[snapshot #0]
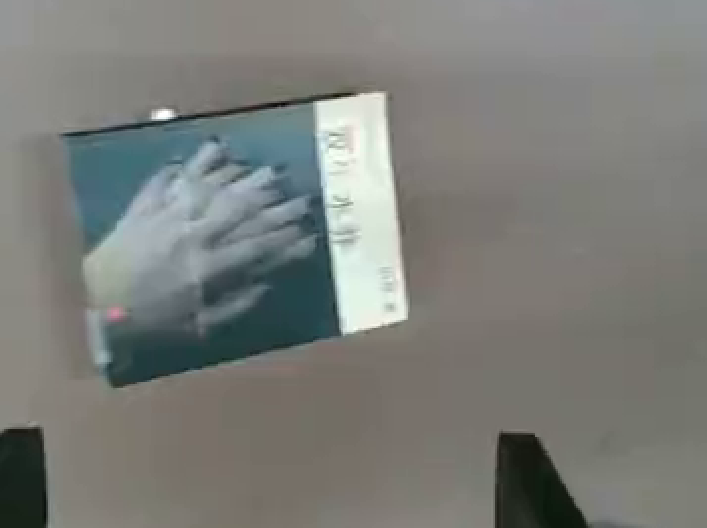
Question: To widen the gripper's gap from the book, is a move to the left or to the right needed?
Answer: Right.

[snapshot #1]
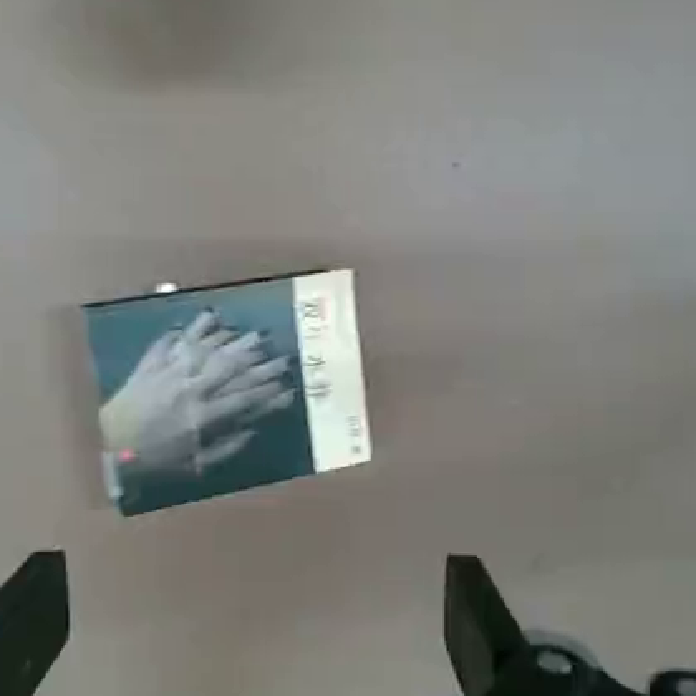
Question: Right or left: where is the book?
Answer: Left.

